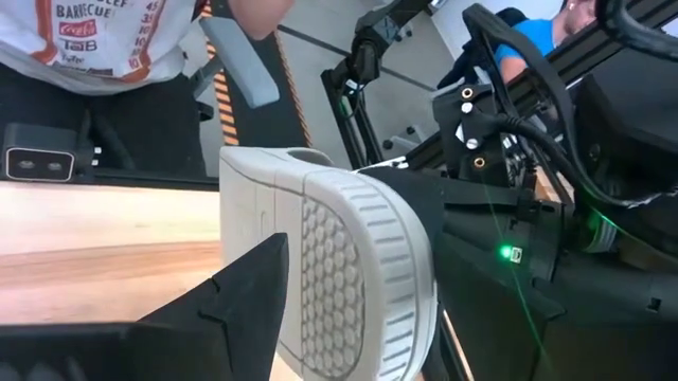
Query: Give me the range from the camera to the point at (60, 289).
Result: 28 cm.
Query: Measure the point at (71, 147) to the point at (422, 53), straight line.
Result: 400 cm.
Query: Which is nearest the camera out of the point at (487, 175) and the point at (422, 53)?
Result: The point at (487, 175).
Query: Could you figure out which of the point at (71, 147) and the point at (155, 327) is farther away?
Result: The point at (71, 147).
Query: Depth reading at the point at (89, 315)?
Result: 29 cm.
